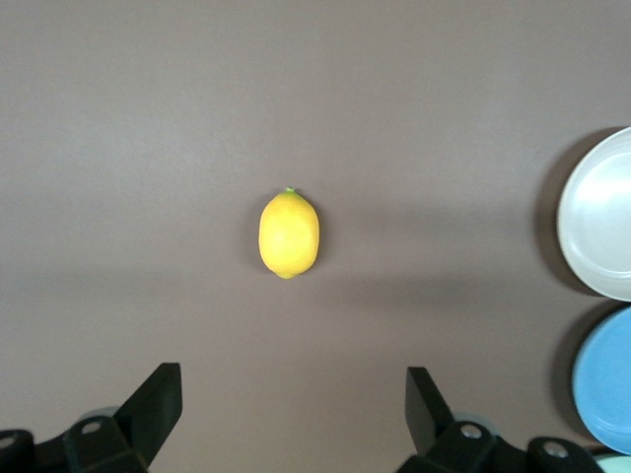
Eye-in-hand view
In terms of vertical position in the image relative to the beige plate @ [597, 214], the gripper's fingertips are further down.
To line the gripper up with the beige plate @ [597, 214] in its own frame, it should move 0.327 m to the right and 0.069 m up.
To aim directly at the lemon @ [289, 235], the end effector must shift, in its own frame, up.
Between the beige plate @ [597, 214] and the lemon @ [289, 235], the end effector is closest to the lemon.
